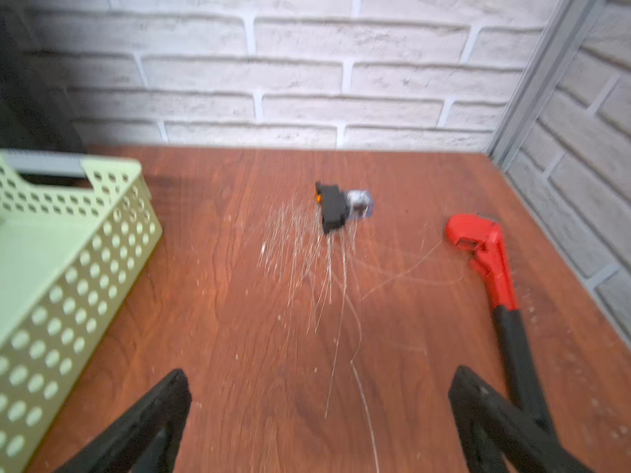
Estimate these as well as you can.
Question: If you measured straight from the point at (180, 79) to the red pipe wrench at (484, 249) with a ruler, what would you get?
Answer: 48.5 cm.

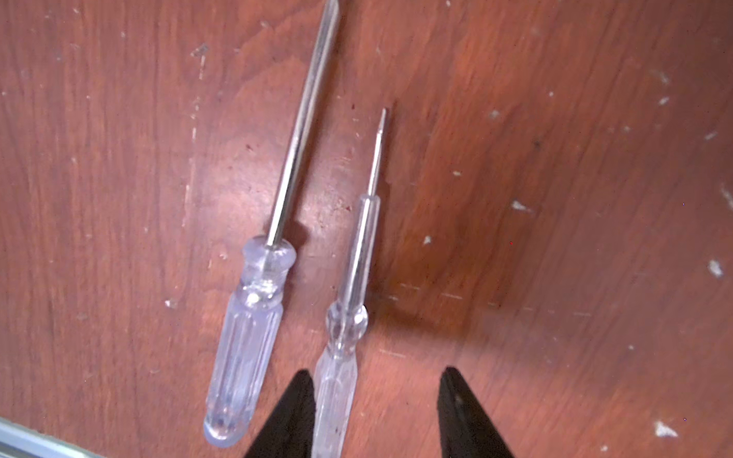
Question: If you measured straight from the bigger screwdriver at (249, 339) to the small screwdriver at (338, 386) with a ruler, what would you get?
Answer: 3.3 cm.

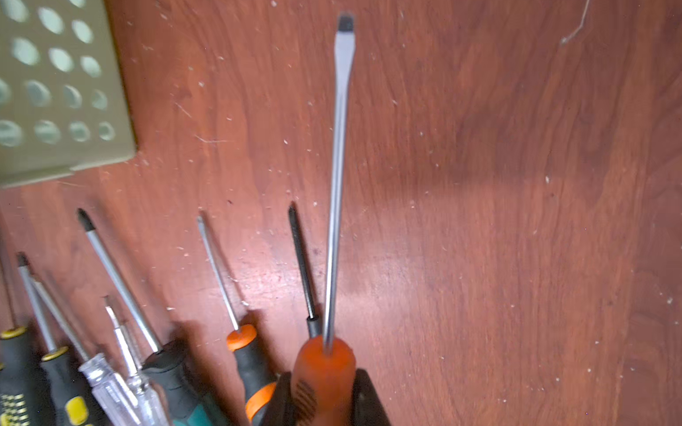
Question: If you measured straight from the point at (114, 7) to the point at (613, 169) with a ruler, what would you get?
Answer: 26.6 cm.

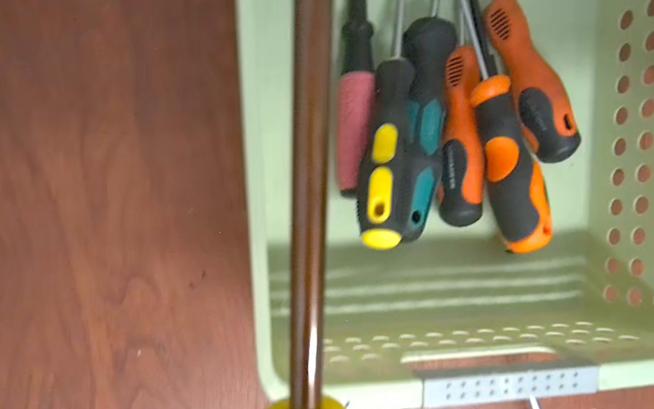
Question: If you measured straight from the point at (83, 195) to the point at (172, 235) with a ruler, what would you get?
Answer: 4.7 cm.

